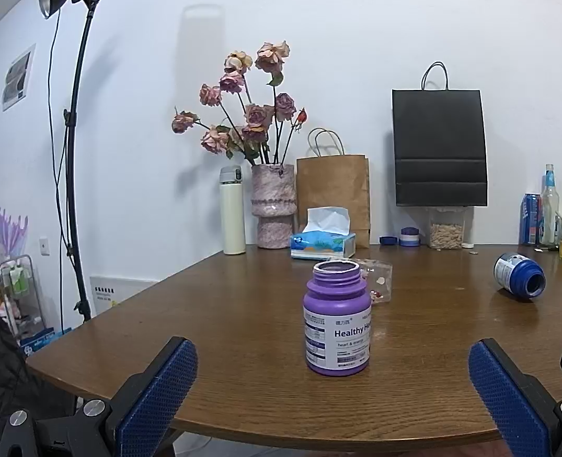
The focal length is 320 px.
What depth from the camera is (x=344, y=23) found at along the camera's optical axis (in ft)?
2.892

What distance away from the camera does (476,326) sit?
1.090 ft

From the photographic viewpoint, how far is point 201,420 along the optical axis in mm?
217

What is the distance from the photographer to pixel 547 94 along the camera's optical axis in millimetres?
727

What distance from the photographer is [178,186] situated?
1.100 m

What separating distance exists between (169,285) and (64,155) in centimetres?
115.1

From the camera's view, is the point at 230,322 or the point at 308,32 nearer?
the point at 230,322

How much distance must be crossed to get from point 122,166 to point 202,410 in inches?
45.44

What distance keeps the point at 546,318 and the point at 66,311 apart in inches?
72.42

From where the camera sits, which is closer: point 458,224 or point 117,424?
point 117,424

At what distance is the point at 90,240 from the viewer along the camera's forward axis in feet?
4.103

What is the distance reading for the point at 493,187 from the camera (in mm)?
831

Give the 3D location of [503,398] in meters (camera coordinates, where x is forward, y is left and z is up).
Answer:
(0.067, -0.062, -0.049)

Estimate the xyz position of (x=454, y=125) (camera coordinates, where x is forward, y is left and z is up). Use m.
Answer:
(0.726, -0.443, 0.278)

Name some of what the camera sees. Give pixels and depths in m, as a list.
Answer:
- purple open-topped bottle [336, 321]: 0.261 m
- round wooden table [439, 331]: 0.335 m
- blue bottle [519, 275]: 0.378 m
- tissue box [322, 238]: 0.738 m
- thermos [232, 209]: 0.851 m

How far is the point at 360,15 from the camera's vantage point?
33.99 inches

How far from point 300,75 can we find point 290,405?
94.8 cm

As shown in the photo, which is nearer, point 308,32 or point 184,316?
point 184,316
